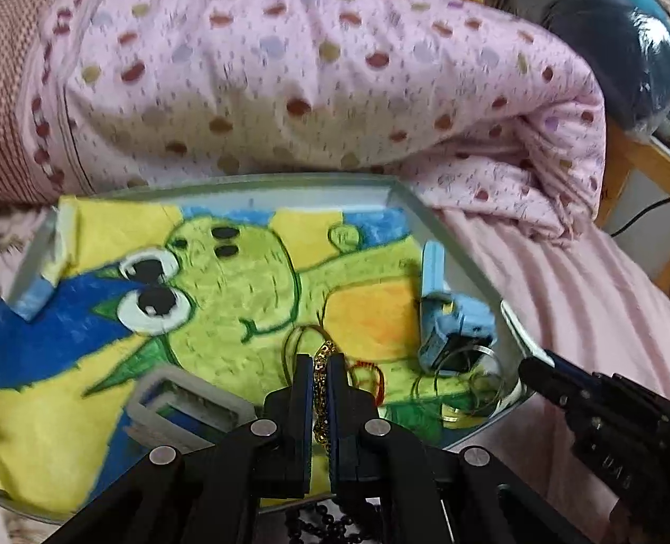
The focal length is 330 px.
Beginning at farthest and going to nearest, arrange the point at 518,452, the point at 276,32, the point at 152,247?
the point at 152,247 > the point at 276,32 > the point at 518,452

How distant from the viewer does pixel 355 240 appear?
0.293m

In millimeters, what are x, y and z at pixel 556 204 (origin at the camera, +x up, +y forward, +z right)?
(89, 348, 292)

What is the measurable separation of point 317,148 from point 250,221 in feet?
0.290

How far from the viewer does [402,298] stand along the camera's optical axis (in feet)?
0.828

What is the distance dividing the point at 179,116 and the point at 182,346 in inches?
6.73

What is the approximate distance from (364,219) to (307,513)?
0.258 metres

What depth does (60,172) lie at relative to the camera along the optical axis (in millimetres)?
200

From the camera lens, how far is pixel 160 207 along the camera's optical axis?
9.95 inches

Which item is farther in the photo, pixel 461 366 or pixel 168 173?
pixel 168 173

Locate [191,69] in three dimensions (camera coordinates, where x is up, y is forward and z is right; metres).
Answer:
(0.151, 0.188, -0.103)

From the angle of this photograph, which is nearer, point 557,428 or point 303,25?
point 557,428

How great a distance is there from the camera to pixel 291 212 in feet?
0.987

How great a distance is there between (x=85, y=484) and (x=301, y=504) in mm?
118

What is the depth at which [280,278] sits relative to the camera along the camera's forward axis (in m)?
0.242

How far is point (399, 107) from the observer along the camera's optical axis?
0.799 ft

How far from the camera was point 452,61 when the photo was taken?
0.220m

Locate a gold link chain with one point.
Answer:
(322, 390)
